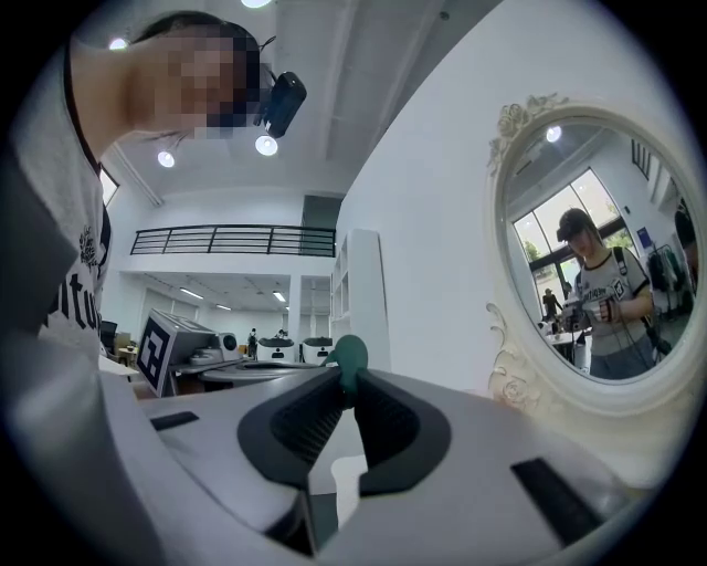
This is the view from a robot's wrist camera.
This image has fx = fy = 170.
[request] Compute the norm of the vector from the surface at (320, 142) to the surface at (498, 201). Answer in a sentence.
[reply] The straight-line distance between the surface at (320, 142) and the surface at (498, 201) is 14.0 feet.
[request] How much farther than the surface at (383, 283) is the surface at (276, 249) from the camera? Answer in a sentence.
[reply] From the viewpoint, the surface at (276, 249) is farther than the surface at (383, 283) by approximately 7.9 feet.
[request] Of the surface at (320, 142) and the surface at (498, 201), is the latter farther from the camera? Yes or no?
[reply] no
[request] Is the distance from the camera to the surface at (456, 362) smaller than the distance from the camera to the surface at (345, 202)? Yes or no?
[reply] yes
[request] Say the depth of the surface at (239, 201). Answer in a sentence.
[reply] The surface at (239, 201) appears at a camera distance of 12.3 feet.
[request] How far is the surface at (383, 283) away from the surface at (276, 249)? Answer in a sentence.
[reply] Measured point to point, the surface at (383, 283) and the surface at (276, 249) are 10.4 feet apart.
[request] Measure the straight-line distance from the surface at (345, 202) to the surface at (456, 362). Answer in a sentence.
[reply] The distance from the surface at (345, 202) to the surface at (456, 362) is 10.1 feet.
